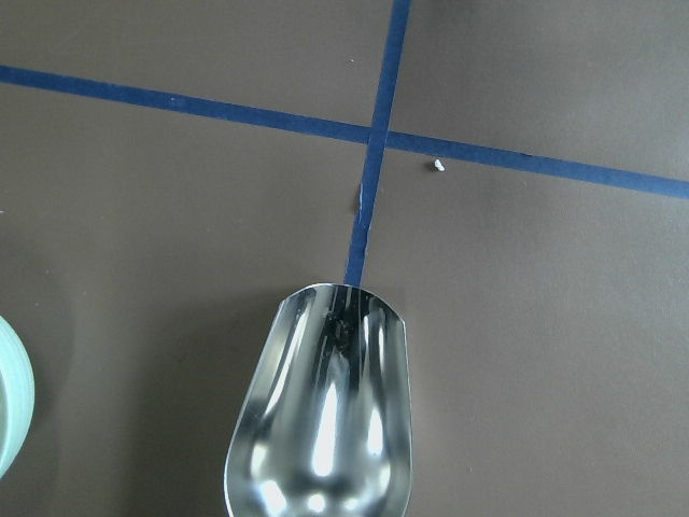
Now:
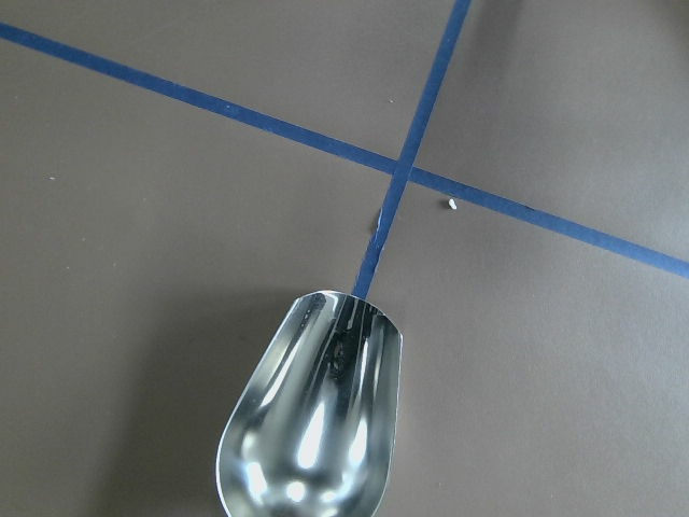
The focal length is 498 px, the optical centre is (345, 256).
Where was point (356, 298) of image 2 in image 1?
[349, 287]
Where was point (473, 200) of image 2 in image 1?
[461, 157]
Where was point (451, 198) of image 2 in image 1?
[437, 159]
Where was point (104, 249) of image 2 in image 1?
[71, 278]
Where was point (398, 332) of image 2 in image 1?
[399, 316]
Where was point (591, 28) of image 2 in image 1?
out of view
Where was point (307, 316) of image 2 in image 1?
[298, 315]
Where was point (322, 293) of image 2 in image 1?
[311, 288]
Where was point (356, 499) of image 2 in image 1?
[382, 501]
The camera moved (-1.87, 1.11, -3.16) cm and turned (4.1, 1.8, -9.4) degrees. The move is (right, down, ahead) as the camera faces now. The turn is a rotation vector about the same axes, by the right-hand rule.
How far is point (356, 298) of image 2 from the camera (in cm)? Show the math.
Match in image 1: (349, 287)
Lens distortion: small
Without the rotation = (349, 287) rotated by (-4.1, -1.8, 9.4) degrees = (325, 322)
Parallax in x = 325 - 356 = -31 px
Pixels from centre = 325 - 345 = -20 px
Depth = (focal length * move right - pixels from centre * move ahead) / parallax = (498 * (-1.87) - (-20) * (-3.16)) / (-31) = (-931.26 - 63.2) / (-31) = -994.46 / (-31) = 32.1 cm
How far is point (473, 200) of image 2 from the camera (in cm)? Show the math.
Match in image 1: (461, 157)
Lens distortion: small
Without the rotation = (461, 157) rotated by (-4.1, -1.8, 9.4) degrees = (455, 213)
Parallax in x = 455 - 473 = -18 px
Pixels from centre = 455 - 345 = 110 px
Depth = (focal length * move right - pixels from centre * move ahead) / parallax = (498 * (-1.87) - 110 * (-3.16)) / (-18) = (-931.26 - (-347.6)) / (-18) = -583.66 / (-18) = 32.4 cm
